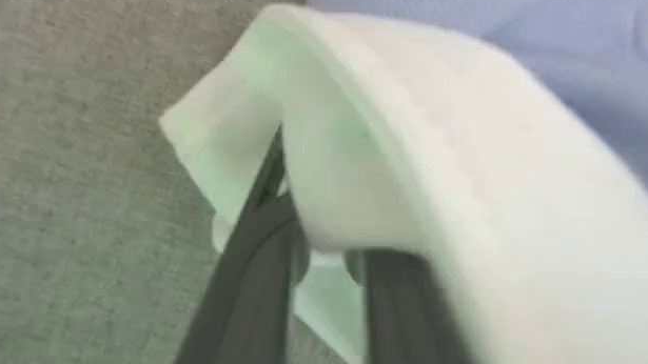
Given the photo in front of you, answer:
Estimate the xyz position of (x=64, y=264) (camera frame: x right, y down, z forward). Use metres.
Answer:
(-0.055, 0.017, 0.112)

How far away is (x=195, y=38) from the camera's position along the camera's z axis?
11.3 centimetres

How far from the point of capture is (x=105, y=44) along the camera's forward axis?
0.109 meters

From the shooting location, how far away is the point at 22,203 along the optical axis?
109mm

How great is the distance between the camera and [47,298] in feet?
0.365

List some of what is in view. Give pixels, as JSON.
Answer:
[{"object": "white collar", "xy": [434, 133]}]

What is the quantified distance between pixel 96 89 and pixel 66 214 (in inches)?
1.07

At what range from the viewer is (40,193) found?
0.360 feet

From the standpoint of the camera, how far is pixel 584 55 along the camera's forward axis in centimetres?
12.5

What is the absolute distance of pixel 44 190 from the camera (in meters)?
0.110

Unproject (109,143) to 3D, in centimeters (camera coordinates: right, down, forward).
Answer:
(-4.7, -0.8, 11.1)

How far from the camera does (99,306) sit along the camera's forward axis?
114 mm

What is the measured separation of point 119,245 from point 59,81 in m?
0.038

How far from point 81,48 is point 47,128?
0.73 inches
